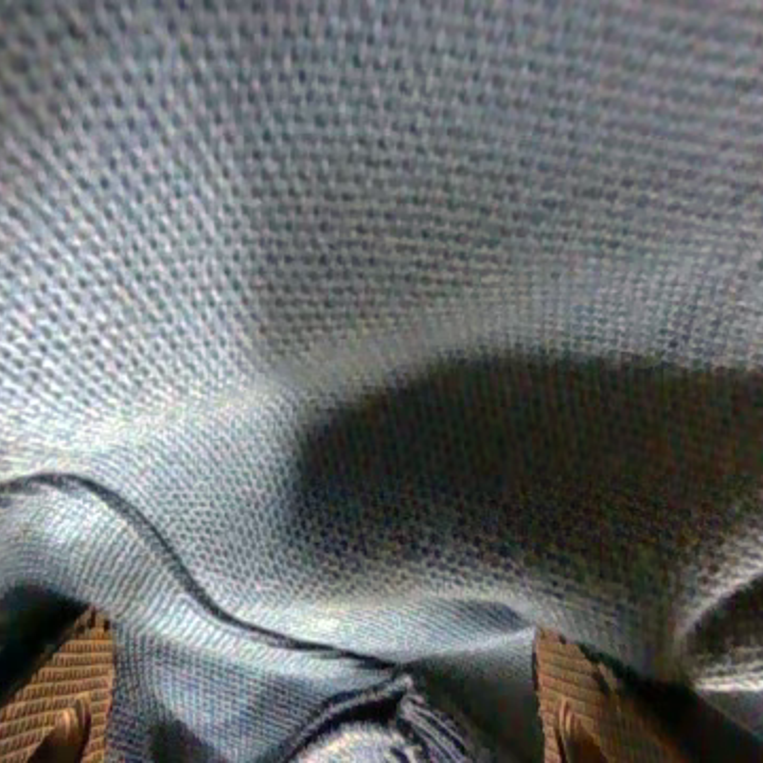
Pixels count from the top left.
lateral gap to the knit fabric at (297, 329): left: 0.2 cm
